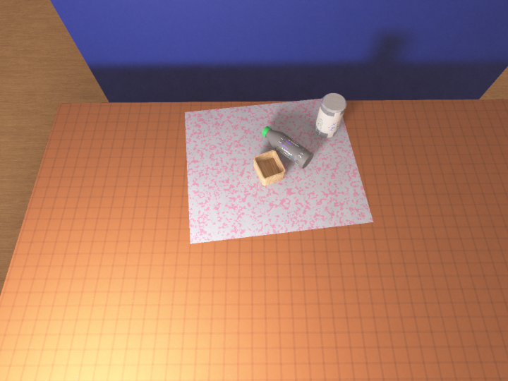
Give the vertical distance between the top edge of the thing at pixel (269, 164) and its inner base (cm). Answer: 3 cm.
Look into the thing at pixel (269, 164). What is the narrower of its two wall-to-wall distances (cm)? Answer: 6 cm.
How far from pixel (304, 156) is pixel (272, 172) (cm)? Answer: 10 cm.
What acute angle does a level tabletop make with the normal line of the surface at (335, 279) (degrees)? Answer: 90°.
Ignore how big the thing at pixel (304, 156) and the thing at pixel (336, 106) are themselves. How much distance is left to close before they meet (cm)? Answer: 8 cm.
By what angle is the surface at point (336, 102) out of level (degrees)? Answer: 0°.
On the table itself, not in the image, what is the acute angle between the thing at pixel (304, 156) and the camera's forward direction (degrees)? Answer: 48°.
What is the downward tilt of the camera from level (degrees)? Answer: 64°.
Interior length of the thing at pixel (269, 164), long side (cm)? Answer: 7 cm.
